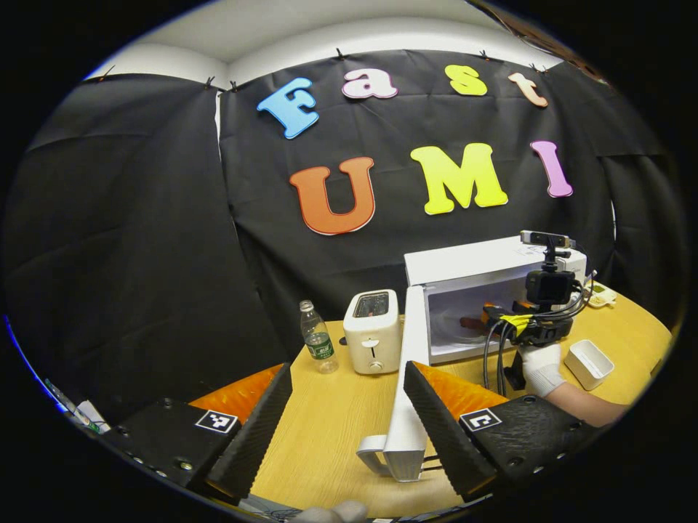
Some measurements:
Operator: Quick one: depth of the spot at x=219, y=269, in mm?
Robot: 701 mm.
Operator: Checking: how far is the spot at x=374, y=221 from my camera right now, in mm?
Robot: 788 mm.
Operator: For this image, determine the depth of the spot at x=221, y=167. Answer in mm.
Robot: 709 mm.
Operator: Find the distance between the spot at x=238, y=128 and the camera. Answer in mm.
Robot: 717 mm.
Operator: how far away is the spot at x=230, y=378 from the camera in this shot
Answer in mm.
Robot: 662 mm.
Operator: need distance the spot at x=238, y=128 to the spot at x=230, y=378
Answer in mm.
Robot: 1099 mm.
